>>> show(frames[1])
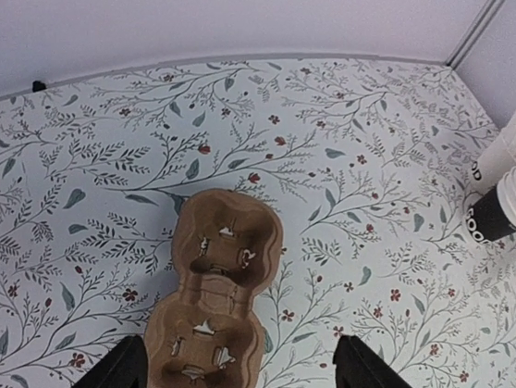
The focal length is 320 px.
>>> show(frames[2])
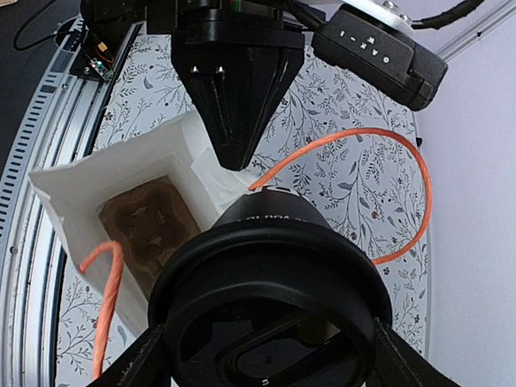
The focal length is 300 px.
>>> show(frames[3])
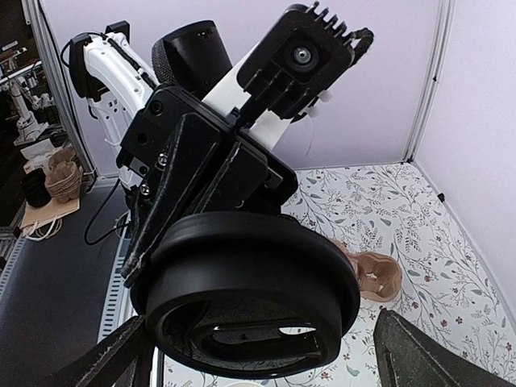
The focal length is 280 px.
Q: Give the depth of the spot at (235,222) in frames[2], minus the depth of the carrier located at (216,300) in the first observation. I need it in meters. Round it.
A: -0.18 metres
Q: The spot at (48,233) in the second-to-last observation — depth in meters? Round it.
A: about 0.36 metres
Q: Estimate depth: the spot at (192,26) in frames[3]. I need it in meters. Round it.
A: about 0.18 metres
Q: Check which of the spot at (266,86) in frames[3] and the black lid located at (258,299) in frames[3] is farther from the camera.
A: the spot at (266,86) in frames[3]
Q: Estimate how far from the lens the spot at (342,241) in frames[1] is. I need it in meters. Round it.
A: about 0.38 metres
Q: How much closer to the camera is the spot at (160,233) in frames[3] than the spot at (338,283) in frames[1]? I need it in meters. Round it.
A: 0.26 metres
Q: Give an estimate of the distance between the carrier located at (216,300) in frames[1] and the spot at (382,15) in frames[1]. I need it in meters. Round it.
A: about 0.61 metres
